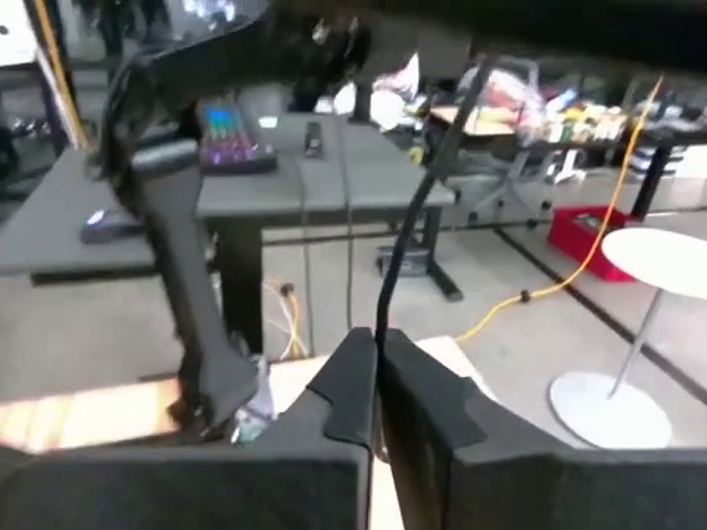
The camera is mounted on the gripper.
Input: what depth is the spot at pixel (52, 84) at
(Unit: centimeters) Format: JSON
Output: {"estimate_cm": 229}
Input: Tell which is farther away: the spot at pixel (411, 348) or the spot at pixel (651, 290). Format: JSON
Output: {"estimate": "spot at pixel (651, 290)"}
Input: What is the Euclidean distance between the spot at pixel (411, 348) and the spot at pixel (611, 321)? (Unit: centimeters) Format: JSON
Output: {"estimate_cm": 253}
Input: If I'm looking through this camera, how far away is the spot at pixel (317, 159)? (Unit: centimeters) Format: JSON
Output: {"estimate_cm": 96}
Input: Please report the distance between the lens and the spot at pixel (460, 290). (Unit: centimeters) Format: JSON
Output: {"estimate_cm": 238}
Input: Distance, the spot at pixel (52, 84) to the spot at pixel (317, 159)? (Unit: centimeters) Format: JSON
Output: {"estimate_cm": 207}
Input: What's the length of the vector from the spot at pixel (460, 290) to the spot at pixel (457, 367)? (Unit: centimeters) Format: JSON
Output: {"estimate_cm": 165}
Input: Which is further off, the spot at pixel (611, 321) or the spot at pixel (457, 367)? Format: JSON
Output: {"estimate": "spot at pixel (611, 321)"}
